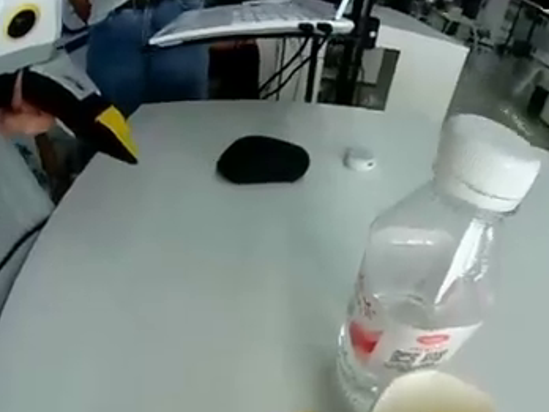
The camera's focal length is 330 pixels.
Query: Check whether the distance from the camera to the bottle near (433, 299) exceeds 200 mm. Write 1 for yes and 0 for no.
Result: 0
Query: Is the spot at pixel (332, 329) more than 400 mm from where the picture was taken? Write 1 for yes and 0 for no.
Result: 0
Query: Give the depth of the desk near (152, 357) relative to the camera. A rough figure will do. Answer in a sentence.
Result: The camera sees the desk near (152, 357) at a depth of 207 mm.
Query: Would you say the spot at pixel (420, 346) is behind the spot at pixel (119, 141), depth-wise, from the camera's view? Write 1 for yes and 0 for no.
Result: 0
